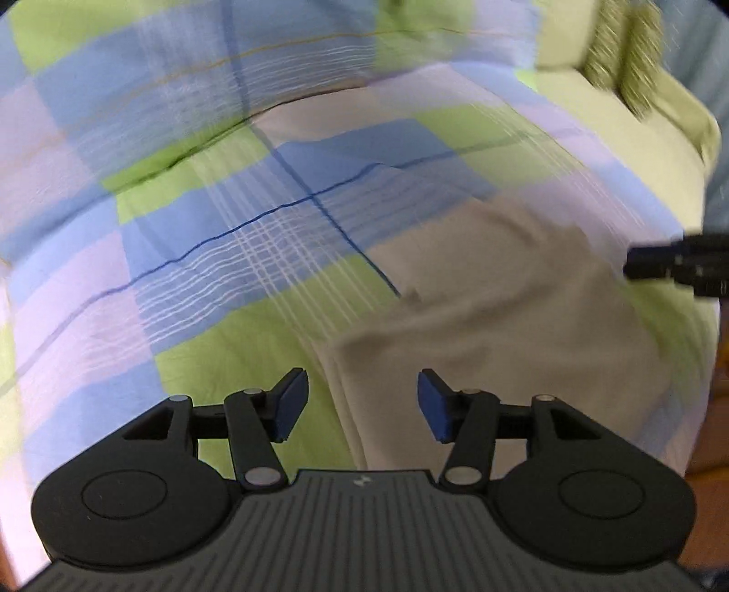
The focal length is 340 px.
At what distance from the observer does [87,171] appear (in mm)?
256

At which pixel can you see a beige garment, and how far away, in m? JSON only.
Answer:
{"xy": [492, 328], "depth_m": 0.216}

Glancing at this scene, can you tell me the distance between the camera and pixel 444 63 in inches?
17.31

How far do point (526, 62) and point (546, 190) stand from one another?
15.79 inches

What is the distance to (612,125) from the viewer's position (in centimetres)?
58.6

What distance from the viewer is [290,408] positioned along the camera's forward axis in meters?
0.104

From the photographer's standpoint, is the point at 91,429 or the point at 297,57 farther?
the point at 297,57

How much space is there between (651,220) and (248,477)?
1.612 feet

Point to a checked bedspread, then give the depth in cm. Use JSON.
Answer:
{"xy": [255, 237], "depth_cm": 25.1}

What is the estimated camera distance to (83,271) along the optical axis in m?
0.227

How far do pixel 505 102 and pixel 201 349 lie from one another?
1.599 ft

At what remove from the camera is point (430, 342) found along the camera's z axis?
20.9cm

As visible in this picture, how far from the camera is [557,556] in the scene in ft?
0.118

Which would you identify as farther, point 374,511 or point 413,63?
point 413,63

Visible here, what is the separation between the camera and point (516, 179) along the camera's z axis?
0.309 meters

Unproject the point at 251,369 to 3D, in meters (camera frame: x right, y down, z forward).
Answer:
(-0.070, 0.044, 0.198)

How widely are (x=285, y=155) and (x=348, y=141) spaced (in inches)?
2.54

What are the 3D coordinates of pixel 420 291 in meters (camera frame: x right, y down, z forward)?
(0.037, -0.004, 0.229)

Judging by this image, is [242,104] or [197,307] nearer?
[197,307]
